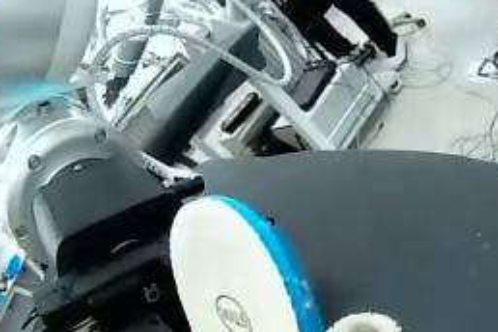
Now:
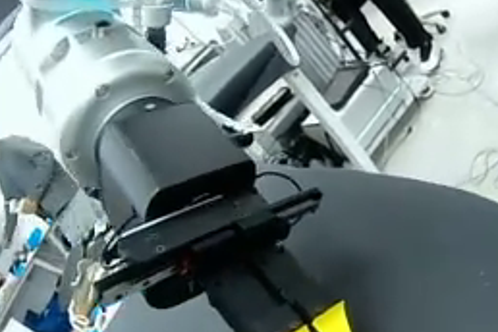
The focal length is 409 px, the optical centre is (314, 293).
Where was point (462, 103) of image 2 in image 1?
[432, 94]
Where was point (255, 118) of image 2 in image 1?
[225, 126]
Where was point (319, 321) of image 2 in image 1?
moved
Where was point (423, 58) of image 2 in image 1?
[390, 54]
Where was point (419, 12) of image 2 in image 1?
[384, 11]
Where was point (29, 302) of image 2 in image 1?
[13, 330]
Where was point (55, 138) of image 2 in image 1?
moved
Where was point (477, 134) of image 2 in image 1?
[450, 123]
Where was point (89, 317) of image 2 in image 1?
out of view
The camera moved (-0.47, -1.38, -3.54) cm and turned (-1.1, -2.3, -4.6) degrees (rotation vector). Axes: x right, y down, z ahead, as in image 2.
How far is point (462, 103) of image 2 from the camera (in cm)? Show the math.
Match in image 1: (432, 94)
Lens distortion: too large to triangulate
Depth: about 163.0 cm
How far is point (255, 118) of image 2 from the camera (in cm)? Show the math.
Match in image 1: (225, 126)
Lens distortion: too large to triangulate
Depth: about 206.7 cm
